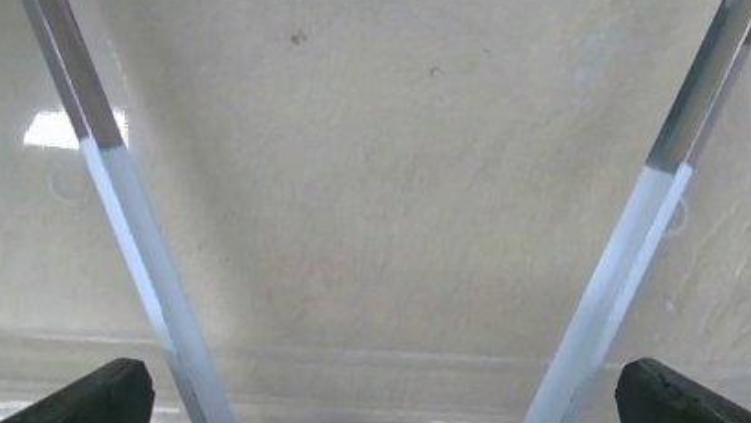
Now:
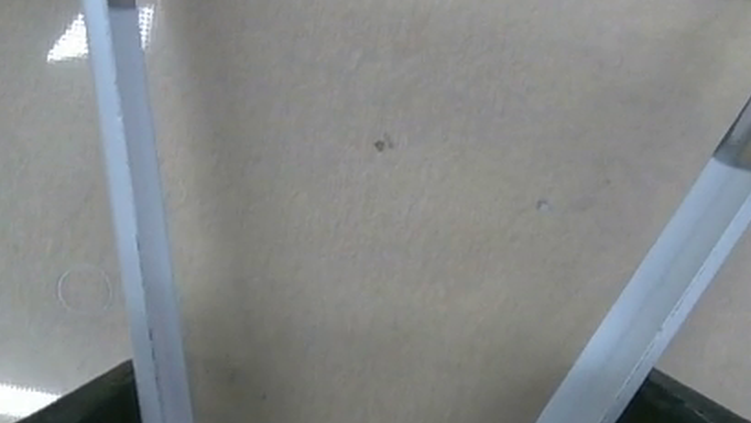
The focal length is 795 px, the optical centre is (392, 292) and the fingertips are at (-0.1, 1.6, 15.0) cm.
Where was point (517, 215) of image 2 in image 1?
[414, 83]
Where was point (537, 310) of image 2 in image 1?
[443, 161]
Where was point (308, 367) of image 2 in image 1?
[261, 231]
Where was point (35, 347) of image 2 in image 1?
[40, 236]
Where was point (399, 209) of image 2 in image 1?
[316, 90]
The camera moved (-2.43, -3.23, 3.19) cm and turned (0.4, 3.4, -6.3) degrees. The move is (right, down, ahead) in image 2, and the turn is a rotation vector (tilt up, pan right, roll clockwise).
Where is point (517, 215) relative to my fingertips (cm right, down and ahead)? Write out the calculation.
Same point in image 1: (414, 83)
Lens distortion: small
With the camera's turn undone = (414, 83) rotated by (-0.4, -3.4, 6.3) degrees = (389, 90)
Parallax in x = 389 - 517 = -128 px
Pixels from centre = 389 - 392 = -3 px
Depth = (focal length * move right - pixels from centre * move ahead) / parallax = (795 * (-2.43) - (-3) * 3.19) / (-128) = (-1931.85 - (-9.57)) / (-128) = -1922.28 / (-128) = 15.0 cm
Right of the camera = (x - centre x) * depth / focal length = (517 - 392) * 15.0 / 795 = 2.4 cm
Down from the camera = (y - centre y) * depth / focal length = (215 - 292) * 15.0 / 795 = -1.5 cm
From the fingertips = (right, down, depth) - fingertips = (2.4, -1.5, 15.0) - (-0.1, 1.6, 15.0) = (2.5, -3.1, 0.0) cm
Between the fingers? no
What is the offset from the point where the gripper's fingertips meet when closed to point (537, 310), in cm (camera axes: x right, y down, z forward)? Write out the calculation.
Same point in image 1: (443, 161)
Lens distortion: small
With the camera's turn undone = (443, 161) rotated by (-0.4, -3.4, 6.3) degrees = (410, 171)
Parallax in y = 171 - 310 = -139 px
Pixels from centre = 171 - 292 = -121 px
Depth = (focal length * move down - pixels from centre * move ahead) / parallax = (795 * (-3.23) - (-121) * 3.19) / (-139) = (-2567.85 - (-385.99)) / (-139) = -2181.86 / (-139) = 15.7 cm
Right of the camera = (x - centre x) * depth / focal length = (537 - 392) * 15.7 / 795 = 2.9 cm
Down from the camera = (y - centre y) * depth / focal length = (310 - 292) * 15.7 / 795 = 0.4 cm
From the fingertips = (right, down, depth) - fingertips = (2.9, 0.4, 15.7) - (-0.1, 1.6, 15.0) = (3.0, -1.2, 0.7) cm
Between the fingers? maybe
